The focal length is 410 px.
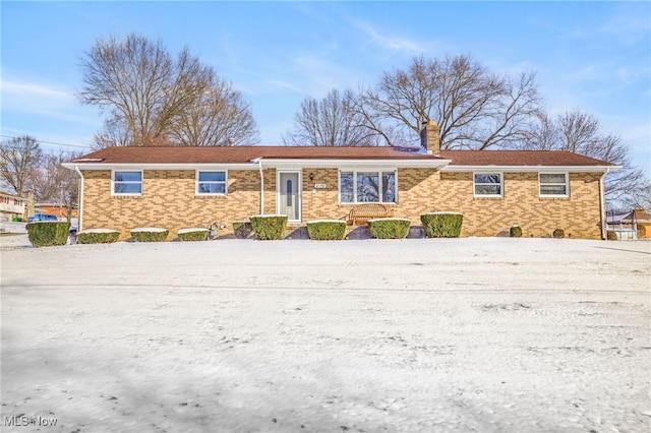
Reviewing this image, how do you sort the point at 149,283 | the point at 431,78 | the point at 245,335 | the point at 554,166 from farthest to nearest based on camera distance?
the point at 431,78 → the point at 554,166 → the point at 149,283 → the point at 245,335

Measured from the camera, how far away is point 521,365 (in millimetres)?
3312

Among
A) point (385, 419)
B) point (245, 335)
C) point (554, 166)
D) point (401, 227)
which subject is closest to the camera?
point (385, 419)

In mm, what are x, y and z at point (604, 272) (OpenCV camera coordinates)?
(5071, 1025, 7414)

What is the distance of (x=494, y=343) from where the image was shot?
385 centimetres

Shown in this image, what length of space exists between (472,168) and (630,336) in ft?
44.5

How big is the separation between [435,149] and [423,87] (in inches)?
660

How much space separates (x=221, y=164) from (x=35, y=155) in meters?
48.3

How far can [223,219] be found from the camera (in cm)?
1633

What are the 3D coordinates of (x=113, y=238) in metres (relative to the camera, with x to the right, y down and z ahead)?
(-7.70, 0.79, 14.82)

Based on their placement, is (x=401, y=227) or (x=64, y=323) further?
(x=401, y=227)

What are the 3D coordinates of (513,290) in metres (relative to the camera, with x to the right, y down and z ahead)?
(2.76, 1.08, 6.00)

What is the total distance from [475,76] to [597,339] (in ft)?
105

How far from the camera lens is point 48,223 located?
13891 mm

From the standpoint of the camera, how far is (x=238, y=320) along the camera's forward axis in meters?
4.56

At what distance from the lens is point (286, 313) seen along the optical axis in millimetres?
4867

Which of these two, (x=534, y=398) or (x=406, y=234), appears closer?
(x=534, y=398)

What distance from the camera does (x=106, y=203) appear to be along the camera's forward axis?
16.3m

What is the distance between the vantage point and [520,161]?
17.6 metres

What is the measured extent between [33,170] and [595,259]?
61.2m

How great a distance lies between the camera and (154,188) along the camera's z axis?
16344 mm

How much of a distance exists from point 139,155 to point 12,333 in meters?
15.0

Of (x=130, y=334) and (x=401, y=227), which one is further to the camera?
(x=401, y=227)
